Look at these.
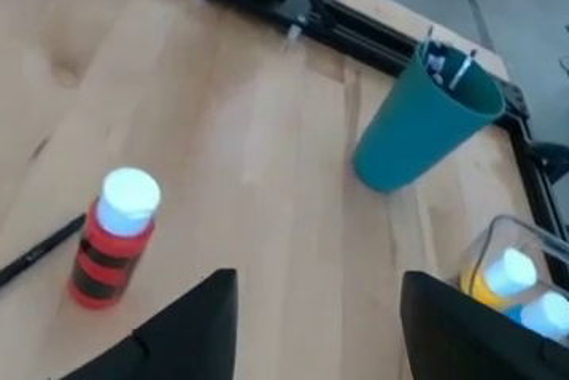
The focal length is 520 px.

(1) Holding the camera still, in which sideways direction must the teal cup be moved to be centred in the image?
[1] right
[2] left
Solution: [2]
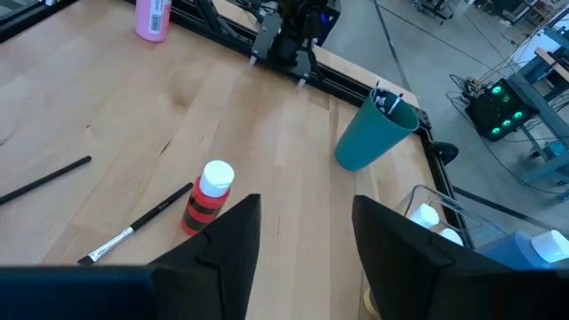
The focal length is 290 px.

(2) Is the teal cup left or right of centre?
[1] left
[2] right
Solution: [2]
